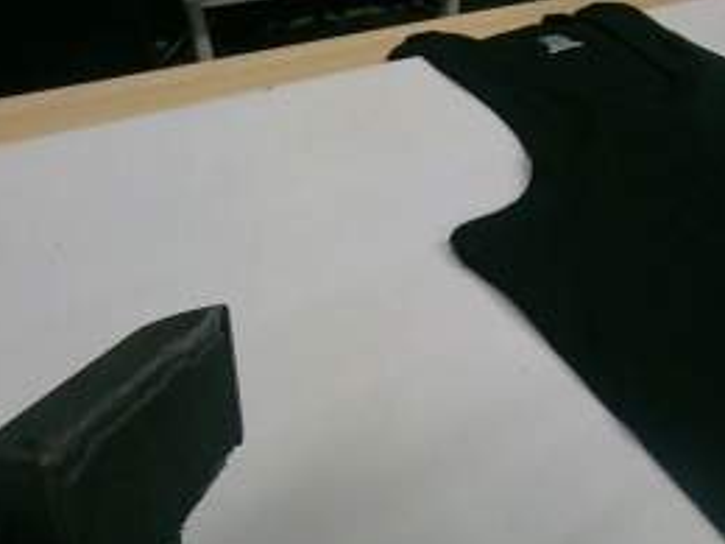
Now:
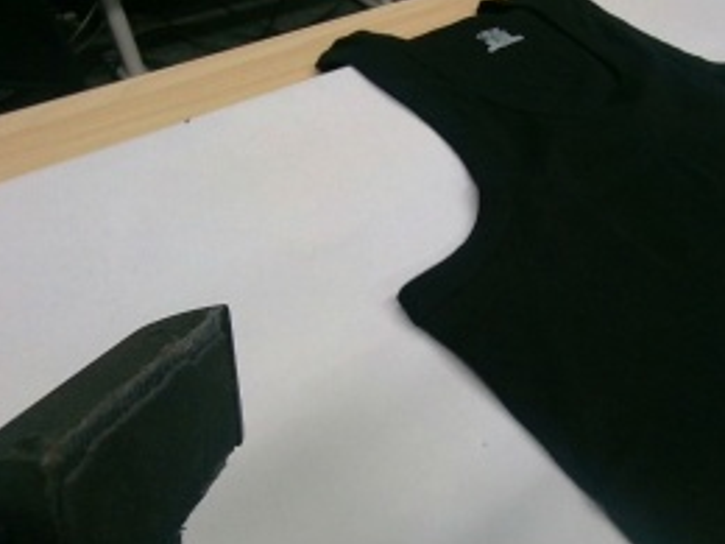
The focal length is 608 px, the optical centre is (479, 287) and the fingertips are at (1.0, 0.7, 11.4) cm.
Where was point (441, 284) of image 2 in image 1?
[490, 232]
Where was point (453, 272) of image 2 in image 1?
[503, 223]
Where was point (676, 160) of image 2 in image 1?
out of view
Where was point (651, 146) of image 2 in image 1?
[701, 138]
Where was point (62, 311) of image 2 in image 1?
[147, 226]
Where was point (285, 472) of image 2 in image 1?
[334, 371]
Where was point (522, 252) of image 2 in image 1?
[570, 212]
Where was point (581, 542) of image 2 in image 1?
[613, 463]
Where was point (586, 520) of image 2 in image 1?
[620, 444]
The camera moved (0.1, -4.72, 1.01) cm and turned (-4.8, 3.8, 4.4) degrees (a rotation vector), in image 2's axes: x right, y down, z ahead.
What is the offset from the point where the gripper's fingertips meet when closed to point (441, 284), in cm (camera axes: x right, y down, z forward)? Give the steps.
In image 1: (490, 232)
Lens distortion: small
With the camera's turn undone = (490, 232) rotated by (4.8, -3.8, -4.4) degrees = (443, 181)
Shift in y = 181 - 284 = -103 px
Pixels from centre = 181 - 287 = -106 px
Depth = (focal length · move down - pixels from centre · move ahead) / shift = (608 · (-4.72) - (-106) · 1.01) / (-103) = (-2869.76 - (-107.06)) / (-103) = -2762.7 / (-103) = 26.8 cm
Right of the camera = (x - centre x) · depth / focal length = (441 - 479) · 26.8 / 608 = -1.7 cm
Down from the camera = (y - centre y) · depth / focal length = (284 - 287) · 26.8 / 608 = -0.1 cm
Offset = (right, down, depth) - fingertips = (-1.7, -0.1, 26.8) - (1.0, 0.7, 11.4) = (-2.7, -0.8, 15.4) cm
Between the fingers? no
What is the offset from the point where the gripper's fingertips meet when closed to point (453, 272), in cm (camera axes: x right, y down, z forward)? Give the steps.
In image 1: (503, 223)
Lens distortion: small
With the camera's turn undone = (503, 223) rotated by (4.8, -3.8, -4.4) degrees = (456, 171)
Shift in y = 171 - 272 = -101 px
Pixels from centre = 171 - 287 = -116 px
Depth = (focal length · move down - pixels from centre · move ahead) / shift = (608 · (-4.72) - (-116) · 1.01) / (-101) = (-2869.76 - (-117.16)) / (-101) = -2752.6 / (-101) = 27.3 cm
Right of the camera = (x - centre x) · depth / focal length = (453 - 479) · 27.3 / 608 = -1.2 cm
Down from the camera = (y - centre y) · depth / focal length = (272 - 287) · 27.3 / 608 = -0.7 cm
Offset = (right, down, depth) - fingertips = (-1.2, -0.7, 27.3) - (1.0, 0.7, 11.4) = (-2.2, -1.4, 15.9) cm
Between the fingers? no
